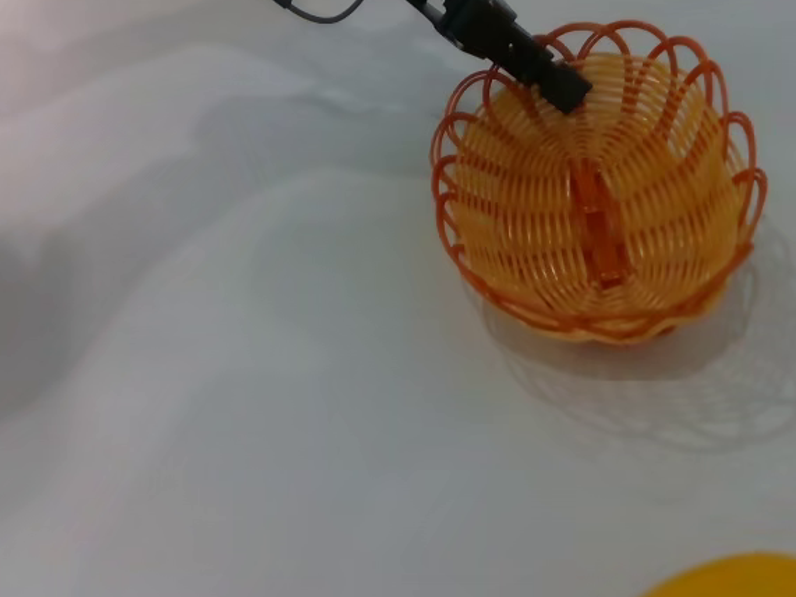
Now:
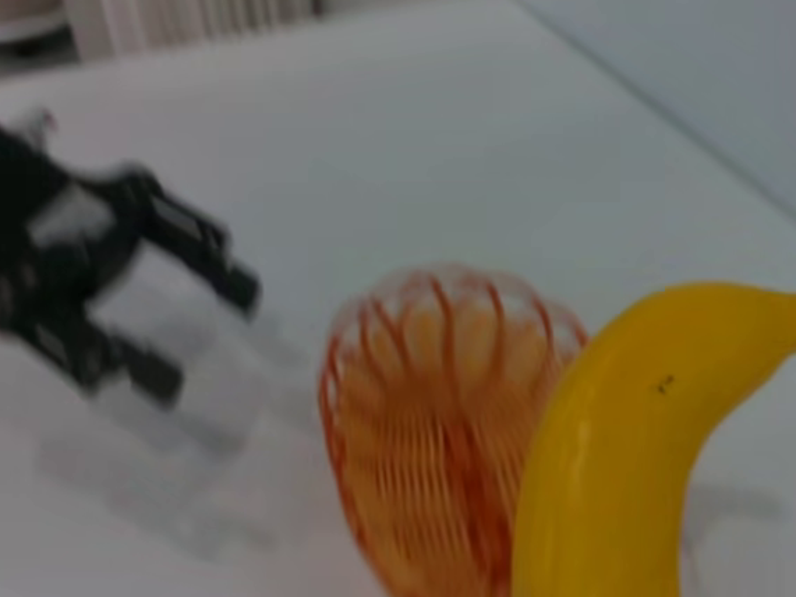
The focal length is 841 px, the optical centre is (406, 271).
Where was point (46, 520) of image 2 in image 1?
[211, 263]
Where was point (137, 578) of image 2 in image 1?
[291, 301]
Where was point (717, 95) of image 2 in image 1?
out of view
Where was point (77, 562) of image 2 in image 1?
[239, 291]
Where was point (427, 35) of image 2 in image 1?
out of view
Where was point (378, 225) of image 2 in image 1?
hidden
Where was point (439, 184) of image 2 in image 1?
[558, 9]
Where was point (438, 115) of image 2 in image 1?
out of view
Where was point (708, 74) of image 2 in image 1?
out of view
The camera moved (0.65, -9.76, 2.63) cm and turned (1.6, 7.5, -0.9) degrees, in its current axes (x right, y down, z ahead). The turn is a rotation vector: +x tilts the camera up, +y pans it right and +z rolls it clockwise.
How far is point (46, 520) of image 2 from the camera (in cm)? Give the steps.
In image 1: (211, 263)
Lens distortion: small
With the camera's turn undone = (211, 263) rotated by (-1.6, -7.5, 0.9) degrees = (91, 283)
Shift in y = 283 - 520 = -237 px
Pixels from centre = 283 - 271 = 12 px
Depth = (focal length * move down - pixels from centre * move ahead) / shift = (841 * (-9.76) - 12 * 2.63) / (-237) = (-8208.16 - 31.56) / (-237) = -8239.72 / (-237) = 34.8 cm
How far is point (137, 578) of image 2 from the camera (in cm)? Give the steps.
In image 1: (291, 301)
Lens distortion: small
With the camera's turn undone = (291, 301) rotated by (-1.6, -7.5, 0.9) degrees = (175, 323)
Shift in y = 323 - 578 = -255 px
Pixels from centre = 323 - 271 = 52 px
Depth = (focal length * move down - pixels from centre * move ahead) / shift = (841 * (-9.76) - 52 * 2.63) / (-255) = (-8208.16 - 136.76) / (-255) = -8344.92 / (-255) = 32.7 cm
